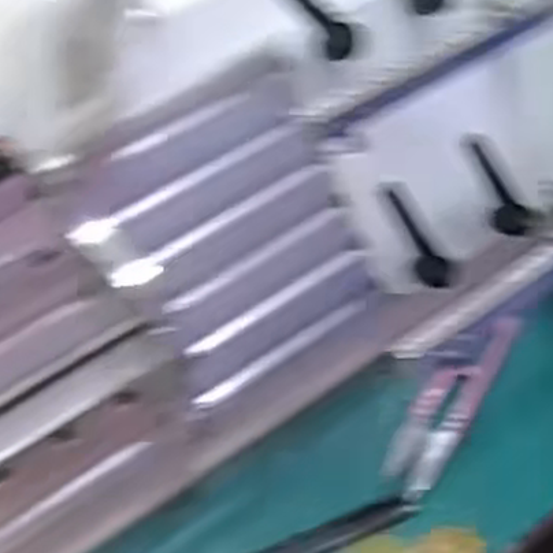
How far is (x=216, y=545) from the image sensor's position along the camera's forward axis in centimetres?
43.9

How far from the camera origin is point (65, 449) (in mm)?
392

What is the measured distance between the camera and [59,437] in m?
0.389

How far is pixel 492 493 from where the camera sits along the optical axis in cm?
43.4

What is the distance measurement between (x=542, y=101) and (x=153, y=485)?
228 mm

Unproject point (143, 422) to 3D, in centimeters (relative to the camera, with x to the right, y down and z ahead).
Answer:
(-5.0, 5.5, 40.5)

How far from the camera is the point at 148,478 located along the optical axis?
1.380ft

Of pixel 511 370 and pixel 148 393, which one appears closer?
pixel 148 393

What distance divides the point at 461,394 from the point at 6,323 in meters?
0.201

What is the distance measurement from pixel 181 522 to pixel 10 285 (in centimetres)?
13.2

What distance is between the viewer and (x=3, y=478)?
1.248ft

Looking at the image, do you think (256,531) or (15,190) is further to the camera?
(256,531)

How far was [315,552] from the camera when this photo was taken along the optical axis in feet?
1.405

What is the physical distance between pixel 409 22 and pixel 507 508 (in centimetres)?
20.4

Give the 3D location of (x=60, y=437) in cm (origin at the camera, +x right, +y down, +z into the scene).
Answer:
(-7.7, 5.8, 38.9)

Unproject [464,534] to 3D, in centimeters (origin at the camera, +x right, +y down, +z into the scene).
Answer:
(7.8, 10.8, 42.9)

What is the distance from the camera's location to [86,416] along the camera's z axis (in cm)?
39.1

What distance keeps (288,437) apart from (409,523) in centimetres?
6.4

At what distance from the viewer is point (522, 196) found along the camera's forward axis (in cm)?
45.2

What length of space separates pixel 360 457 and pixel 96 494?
0.113 metres
